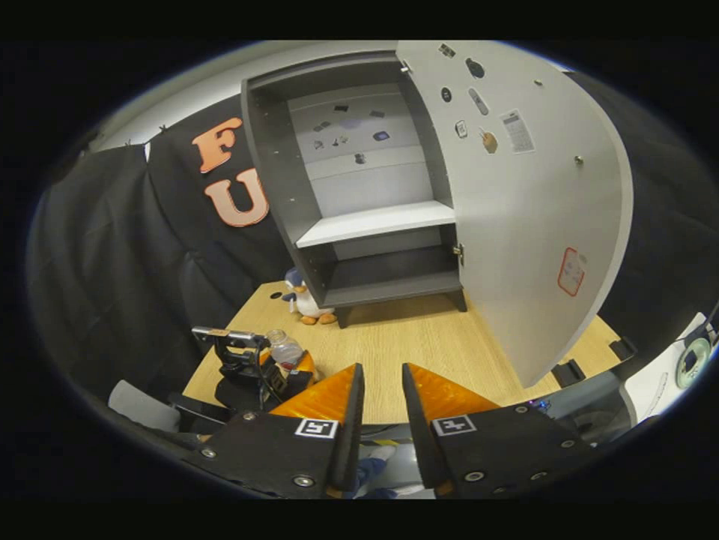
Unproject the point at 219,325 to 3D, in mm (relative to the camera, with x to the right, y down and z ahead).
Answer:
(-865, 353, 1130)

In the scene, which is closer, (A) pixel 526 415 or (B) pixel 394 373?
(A) pixel 526 415

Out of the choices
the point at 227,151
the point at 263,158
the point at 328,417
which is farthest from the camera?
the point at 227,151

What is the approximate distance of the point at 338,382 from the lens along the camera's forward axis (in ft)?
0.382

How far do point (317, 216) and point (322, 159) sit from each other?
0.820 feet

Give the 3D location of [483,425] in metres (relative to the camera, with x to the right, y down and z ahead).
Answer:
(0.046, 0.065, 0.054)

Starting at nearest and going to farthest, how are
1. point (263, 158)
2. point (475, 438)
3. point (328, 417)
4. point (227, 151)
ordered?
point (475, 438), point (328, 417), point (263, 158), point (227, 151)

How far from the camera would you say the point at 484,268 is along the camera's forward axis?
380mm

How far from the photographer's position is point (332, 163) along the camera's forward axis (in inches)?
28.83

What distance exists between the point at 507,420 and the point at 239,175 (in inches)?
45.04

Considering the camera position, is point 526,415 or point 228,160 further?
point 228,160

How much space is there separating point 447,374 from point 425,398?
410 mm

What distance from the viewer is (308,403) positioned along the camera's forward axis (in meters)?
0.092

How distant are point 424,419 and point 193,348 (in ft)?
5.010

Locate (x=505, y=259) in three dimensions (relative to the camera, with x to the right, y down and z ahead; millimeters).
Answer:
(215, -23, 286)

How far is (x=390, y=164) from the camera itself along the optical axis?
0.726 metres

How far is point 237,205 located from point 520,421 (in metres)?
1.162

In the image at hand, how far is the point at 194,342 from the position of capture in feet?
3.422

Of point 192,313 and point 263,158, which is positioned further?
point 192,313

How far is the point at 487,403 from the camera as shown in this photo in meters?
0.076

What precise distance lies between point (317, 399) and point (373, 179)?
0.805 metres

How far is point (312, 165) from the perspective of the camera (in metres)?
0.733

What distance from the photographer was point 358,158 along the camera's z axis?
0.719 m
